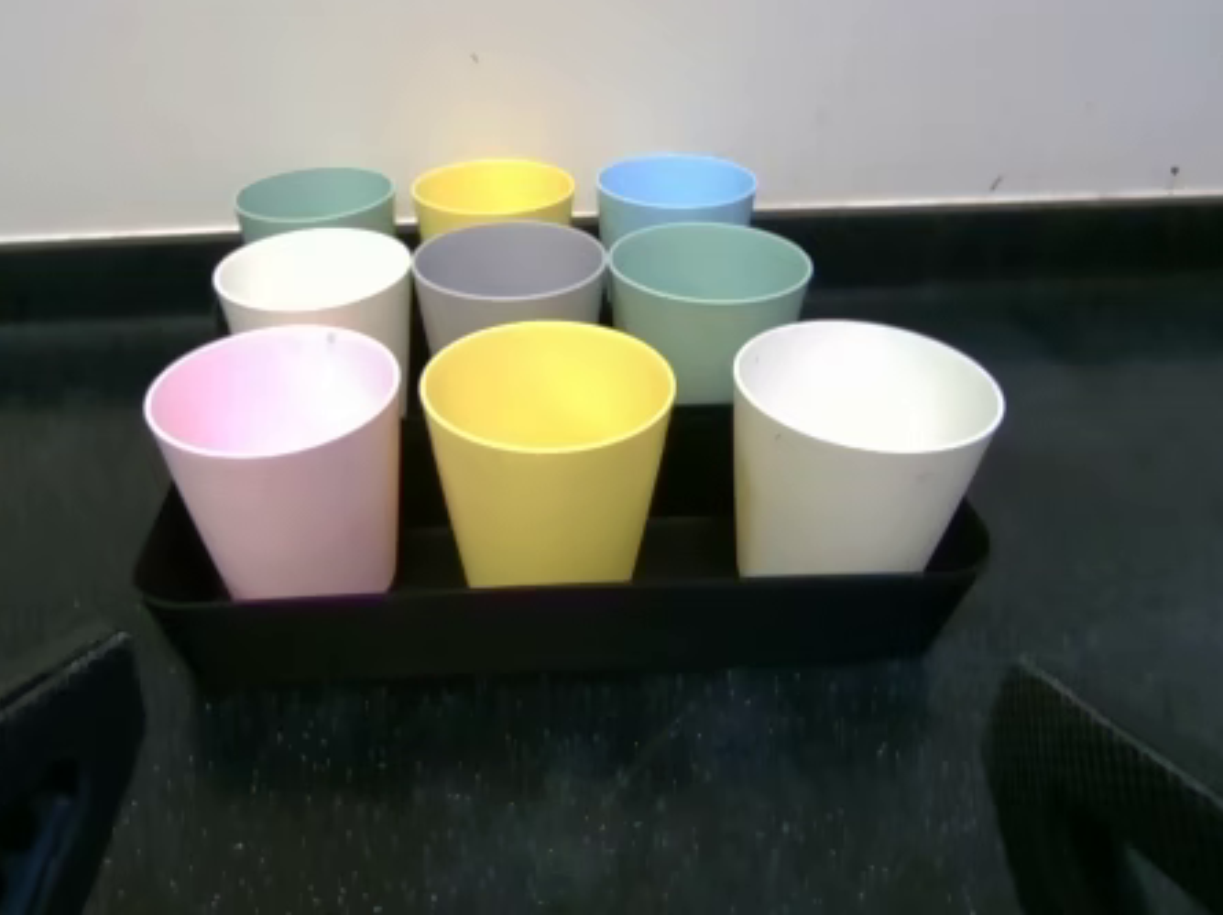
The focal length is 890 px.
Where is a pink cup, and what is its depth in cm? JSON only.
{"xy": [281, 462], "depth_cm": 24.0}
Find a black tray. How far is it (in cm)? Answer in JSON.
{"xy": [564, 625], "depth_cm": 26.7}
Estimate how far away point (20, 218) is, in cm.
50.8
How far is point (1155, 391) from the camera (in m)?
0.425
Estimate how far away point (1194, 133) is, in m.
0.497
